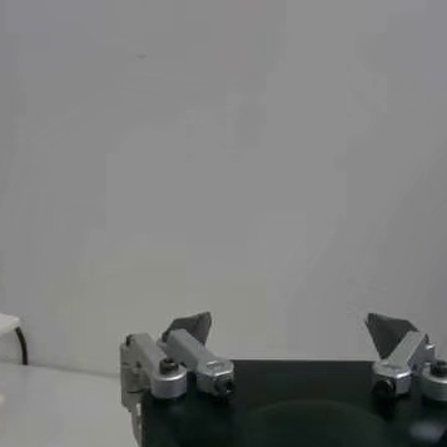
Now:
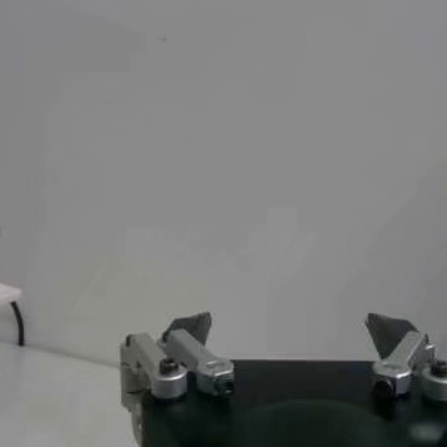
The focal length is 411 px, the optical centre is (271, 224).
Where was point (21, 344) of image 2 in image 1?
[25, 364]
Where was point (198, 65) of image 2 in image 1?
[178, 79]
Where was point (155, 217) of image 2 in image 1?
[148, 230]
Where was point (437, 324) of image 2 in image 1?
[429, 317]
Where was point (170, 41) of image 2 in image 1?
[150, 58]
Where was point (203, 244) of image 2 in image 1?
[196, 254]
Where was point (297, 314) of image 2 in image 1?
[292, 316]
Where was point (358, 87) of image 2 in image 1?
[336, 90]
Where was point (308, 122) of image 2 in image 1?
[290, 128]
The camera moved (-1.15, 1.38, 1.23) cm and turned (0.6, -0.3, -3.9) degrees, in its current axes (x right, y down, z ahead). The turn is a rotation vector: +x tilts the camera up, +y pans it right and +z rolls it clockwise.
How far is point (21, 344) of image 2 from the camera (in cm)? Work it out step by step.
Same point in image 1: (25, 364)
Lens distortion: small
With the camera's turn undone = (25, 364) rotated by (-0.6, 0.3, 3.9) degrees = (18, 351)
Disparity in y = 351 - 344 = 7 px, too small to triangulate
Depth ≈ 61.2 cm
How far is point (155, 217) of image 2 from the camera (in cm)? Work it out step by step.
Same point in image 1: (148, 230)
Lens distortion: small
With the camera's turn undone = (148, 230) rotated by (-0.6, 0.3, 3.9) degrees = (150, 226)
Disparity in y = 226 - 217 = 9 px, too small to triangulate
Depth ≈ 57.2 cm
